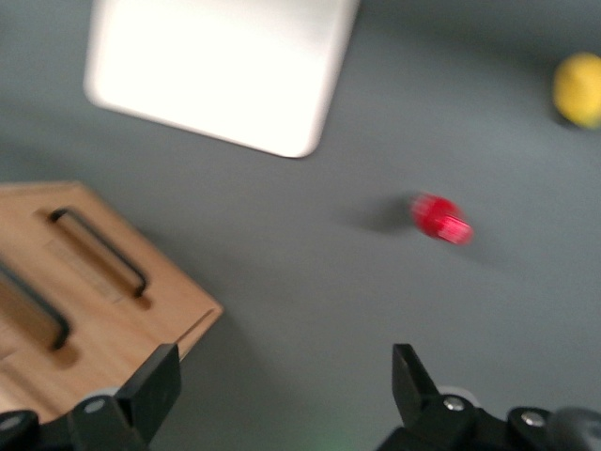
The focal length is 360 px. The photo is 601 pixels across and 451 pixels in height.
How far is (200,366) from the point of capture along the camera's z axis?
0.66m

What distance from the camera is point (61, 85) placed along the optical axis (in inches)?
23.35

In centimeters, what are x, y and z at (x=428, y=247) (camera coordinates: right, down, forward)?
(19.4, 3.4, 56.7)

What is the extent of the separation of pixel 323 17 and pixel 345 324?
0.48m

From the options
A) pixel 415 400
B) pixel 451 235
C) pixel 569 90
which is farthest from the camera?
pixel 569 90

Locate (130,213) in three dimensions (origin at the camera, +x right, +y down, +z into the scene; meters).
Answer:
(-0.302, -0.021, 0.624)

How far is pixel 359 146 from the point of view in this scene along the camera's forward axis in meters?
0.55

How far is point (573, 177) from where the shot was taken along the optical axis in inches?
20.51

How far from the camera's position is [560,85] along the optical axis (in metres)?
0.50

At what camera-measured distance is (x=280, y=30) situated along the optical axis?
1.750ft

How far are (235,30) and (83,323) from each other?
0.45 meters

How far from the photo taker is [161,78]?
569 millimetres

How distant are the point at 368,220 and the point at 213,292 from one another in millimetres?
294

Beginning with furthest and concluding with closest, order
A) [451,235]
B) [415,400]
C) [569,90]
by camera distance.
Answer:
1. [569,90]
2. [451,235]
3. [415,400]

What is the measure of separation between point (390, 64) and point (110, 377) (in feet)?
1.77

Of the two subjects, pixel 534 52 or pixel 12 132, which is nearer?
pixel 534 52

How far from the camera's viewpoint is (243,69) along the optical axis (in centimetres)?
55.0

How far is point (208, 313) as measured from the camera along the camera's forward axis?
0.60 m

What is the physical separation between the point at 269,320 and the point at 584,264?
503 millimetres

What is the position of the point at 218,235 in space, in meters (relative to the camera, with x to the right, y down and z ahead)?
(-0.145, 0.016, 0.609)

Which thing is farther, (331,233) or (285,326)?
(285,326)

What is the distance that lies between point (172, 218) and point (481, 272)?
0.51 metres

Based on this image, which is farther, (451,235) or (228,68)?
(228,68)
